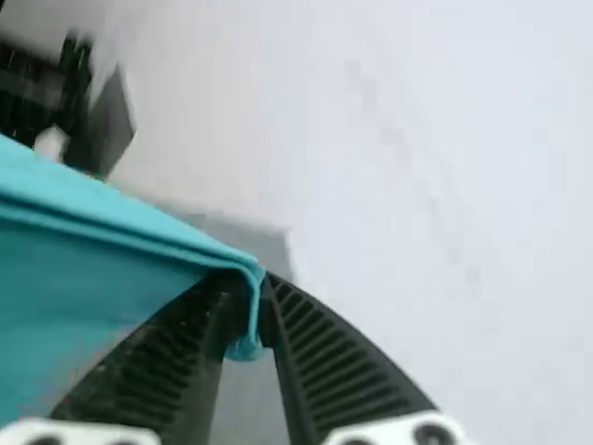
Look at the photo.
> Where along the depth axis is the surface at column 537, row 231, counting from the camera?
18.5 in
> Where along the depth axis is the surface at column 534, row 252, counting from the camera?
18.4 in
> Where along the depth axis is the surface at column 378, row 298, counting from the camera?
23.1 in
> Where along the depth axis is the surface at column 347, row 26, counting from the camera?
28.0 in
